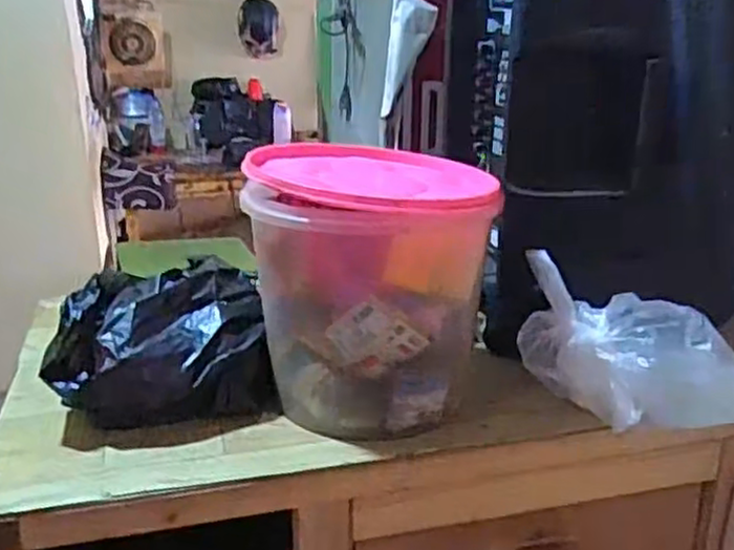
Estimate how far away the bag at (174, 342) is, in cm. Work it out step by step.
Edge pixels: (39, 371), (272, 371)
True span ≈ 24.4 cm
Span in the image = 272 − 39 = 233 px
Focal length ≈ 760 px
Depth = focal length × true span / span in the image = 760 × 24.4 / 233 = 79.6 cm
